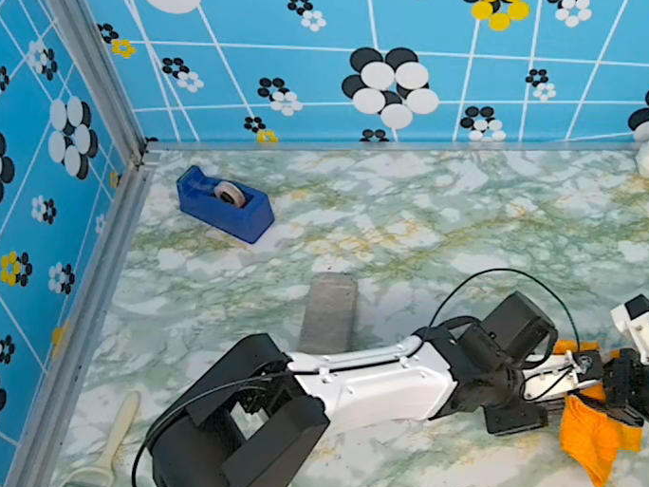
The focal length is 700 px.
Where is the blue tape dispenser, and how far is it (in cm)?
(245, 215), 105.6 cm
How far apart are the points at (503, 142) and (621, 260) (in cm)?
32.1
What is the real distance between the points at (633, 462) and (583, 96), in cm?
60.0
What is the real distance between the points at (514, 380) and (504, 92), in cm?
57.2
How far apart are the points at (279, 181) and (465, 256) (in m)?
0.346
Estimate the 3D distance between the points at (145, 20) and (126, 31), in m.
0.039
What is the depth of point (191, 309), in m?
1.022
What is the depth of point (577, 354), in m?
0.768
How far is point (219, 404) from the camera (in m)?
0.501
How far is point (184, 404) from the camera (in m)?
0.509
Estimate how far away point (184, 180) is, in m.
1.105
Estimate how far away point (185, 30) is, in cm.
108.7
